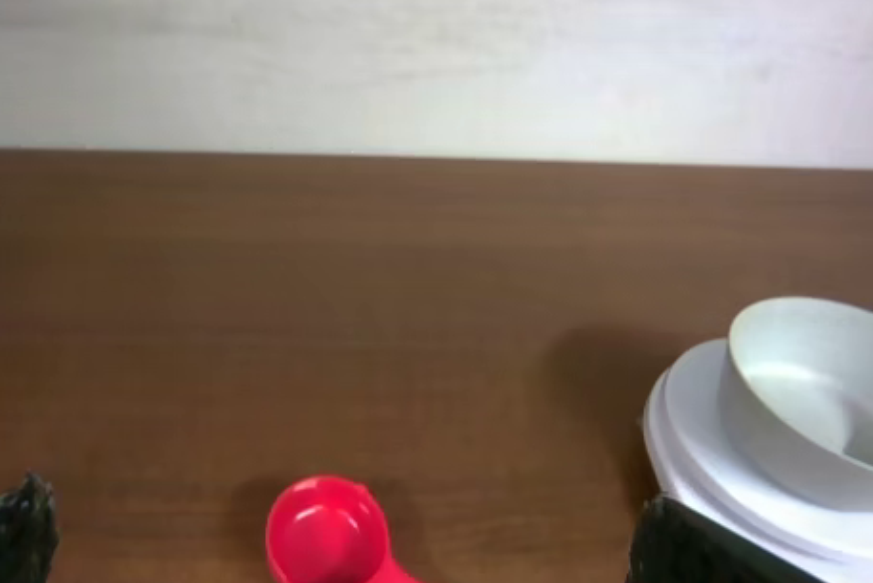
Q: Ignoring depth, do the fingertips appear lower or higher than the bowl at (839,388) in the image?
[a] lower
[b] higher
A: [a]
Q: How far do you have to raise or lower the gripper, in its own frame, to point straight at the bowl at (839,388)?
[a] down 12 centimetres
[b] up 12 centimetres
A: [a]
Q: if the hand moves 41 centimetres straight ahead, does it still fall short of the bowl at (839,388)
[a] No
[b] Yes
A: [a]
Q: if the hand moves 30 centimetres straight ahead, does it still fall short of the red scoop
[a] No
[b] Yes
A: [a]
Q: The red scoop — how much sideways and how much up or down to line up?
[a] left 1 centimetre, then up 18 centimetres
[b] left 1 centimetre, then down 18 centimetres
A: [b]
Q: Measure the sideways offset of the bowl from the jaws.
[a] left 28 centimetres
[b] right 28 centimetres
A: [b]
